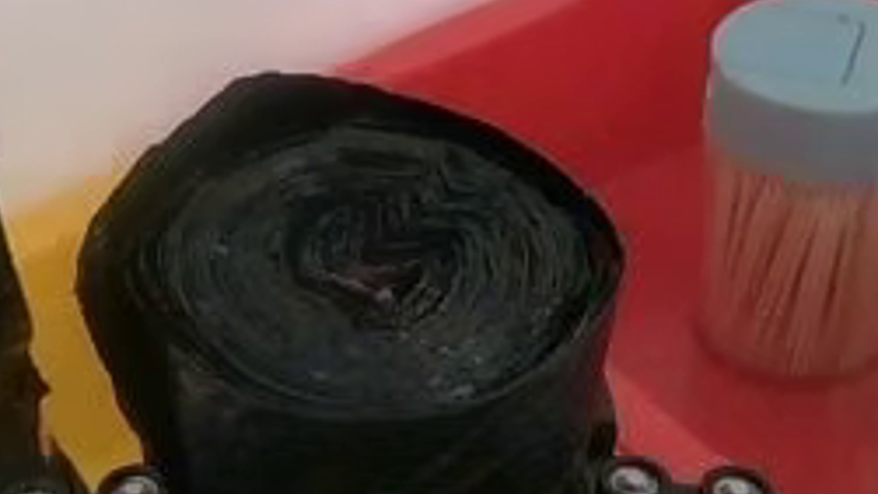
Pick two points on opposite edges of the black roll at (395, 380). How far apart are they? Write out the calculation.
Real size ≈ 5.2 cm
Opposite edges: (105, 363), (604, 393)
Apparent size = √((604 − 105)² + (393 − 363)²) = 500 px
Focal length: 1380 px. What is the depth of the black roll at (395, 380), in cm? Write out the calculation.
Depth = focal length × real size / apparent size = 1380 × 5.2 / 500 = 14.4 cm
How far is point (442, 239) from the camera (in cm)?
14.2
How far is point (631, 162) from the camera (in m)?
0.401
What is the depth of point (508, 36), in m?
0.355
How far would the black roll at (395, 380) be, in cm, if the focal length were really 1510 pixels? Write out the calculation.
Depth = focal length × real size / apparent size = 1510 × 5.2 / 500 = 15.7 cm
